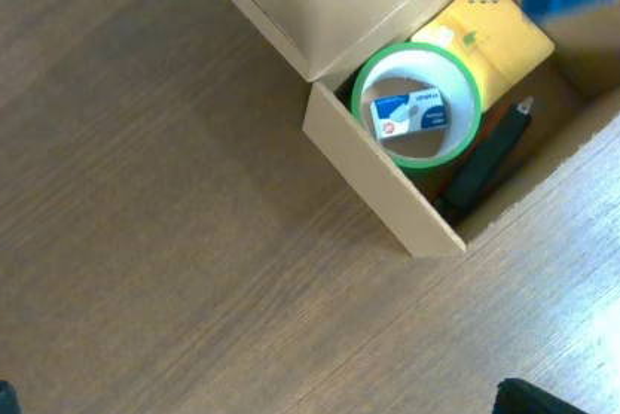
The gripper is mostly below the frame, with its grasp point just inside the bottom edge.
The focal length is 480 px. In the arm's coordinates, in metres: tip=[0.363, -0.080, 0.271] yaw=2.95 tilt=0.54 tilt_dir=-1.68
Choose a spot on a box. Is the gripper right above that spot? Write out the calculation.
Box: pixel (329, 11)
Going straight down, the gripper lands at: (277, 307)
Offset right in the picture: about 0.030 m
Offset up in the picture: about 0.183 m
Picture right, in the arm's axes = (cos(yaw), sin(yaw)) = (cos(2.95), sin(2.95)) = (-0.982, 0.190)
Picture up, in the arm's axes = (-sin(yaw), cos(yaw)) = (-0.190, -0.982)
Move = offset right * picture right + offset up * picture up = 0.030 * (-0.982, 0.190) + 0.183 * (-0.190, -0.982) = (-0.064, -0.174) m
Target = tip + move = (0.363, -0.080) + (-0.064, -0.174) = (0.299, -0.254) m
Distance to move = sqrt((-0.064)^2 + (-0.174)^2) = 0.185 m
Lined up (within 0.02 m)? 0.185 >= 0.02, so no
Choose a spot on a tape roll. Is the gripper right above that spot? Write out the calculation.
Tape roll: pixel (418, 61)
Going straight down, the gripper lands at: (277, 307)
Offset right in the picture: about 0.101 m
Offset up in the picture: about 0.183 m
Picture right, in the arm's axes = (cos(yaw), sin(yaw)) = (cos(2.95), sin(2.95)) = (-0.982, 0.190)
Picture up, in the arm's axes = (-sin(yaw), cos(yaw)) = (-0.190, -0.982)
Move = offset right * picture right + offset up * picture up = 0.101 * (-0.982, 0.190) + 0.183 * (-0.190, -0.982) = (-0.134, -0.161) m
Target = tip + move = (0.363, -0.080) + (-0.134, -0.161) = (0.229, -0.241) m
Distance to move = sqrt((-0.134)^2 + (-0.161)^2) = 0.209 m
Lined up (within 0.02 m)? 0.209 >= 0.02, so no
